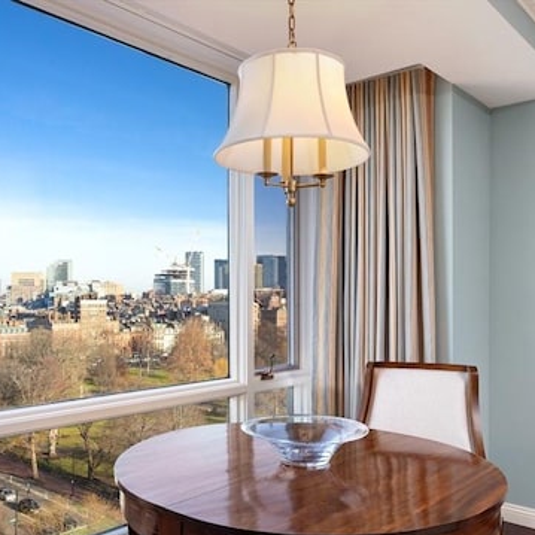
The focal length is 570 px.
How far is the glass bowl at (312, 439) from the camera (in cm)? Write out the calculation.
Edges: (241, 429), (369, 429)
Physical size ≈ 40.0 cm
Size in the image = 369 - 241 = 128 px
Depth = focal length · physical size / size in the image = 570 · 40.0 / 128 = 178.1 cm
